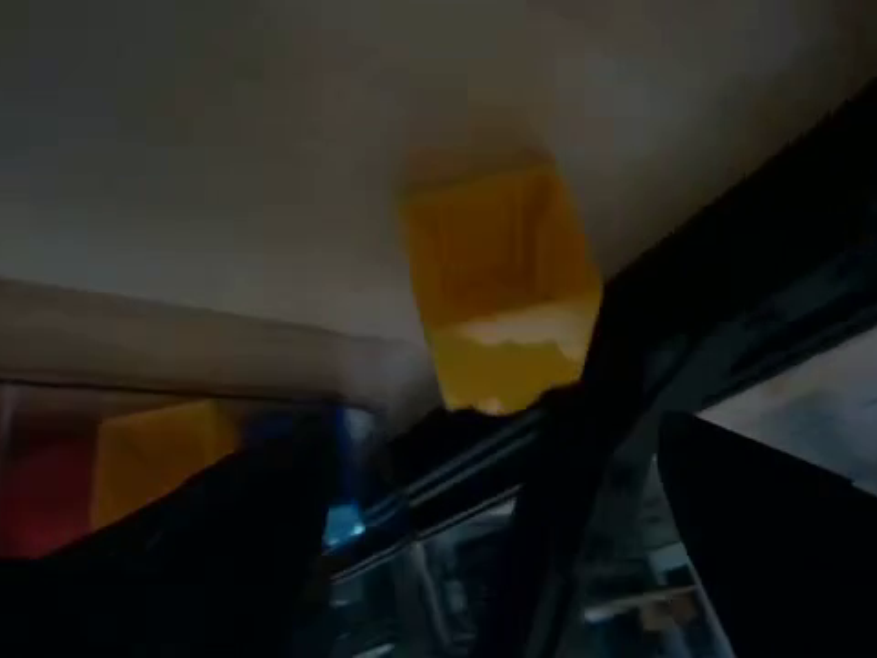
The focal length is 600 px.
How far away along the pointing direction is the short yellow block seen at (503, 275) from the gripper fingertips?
0.7 centimeters
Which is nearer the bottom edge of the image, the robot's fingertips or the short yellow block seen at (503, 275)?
the robot's fingertips
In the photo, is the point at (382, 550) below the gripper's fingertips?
yes
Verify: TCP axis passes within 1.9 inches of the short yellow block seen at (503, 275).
yes
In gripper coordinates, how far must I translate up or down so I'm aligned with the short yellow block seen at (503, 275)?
up 2.8 centimeters
